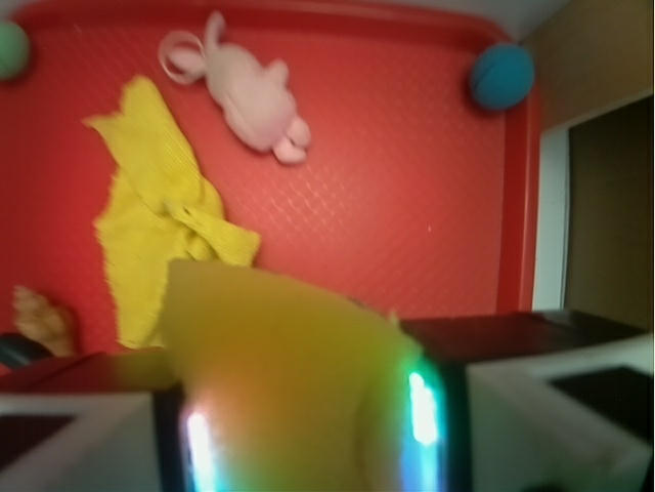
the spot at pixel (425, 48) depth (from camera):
22.3 centimeters.
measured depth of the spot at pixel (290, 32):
21.7 centimeters.
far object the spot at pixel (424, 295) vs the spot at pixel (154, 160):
The spot at pixel (424, 295).
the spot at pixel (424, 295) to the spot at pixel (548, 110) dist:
14.9 centimeters.
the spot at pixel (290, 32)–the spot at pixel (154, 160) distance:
12.2 centimeters.
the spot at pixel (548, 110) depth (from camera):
21.3 centimeters.
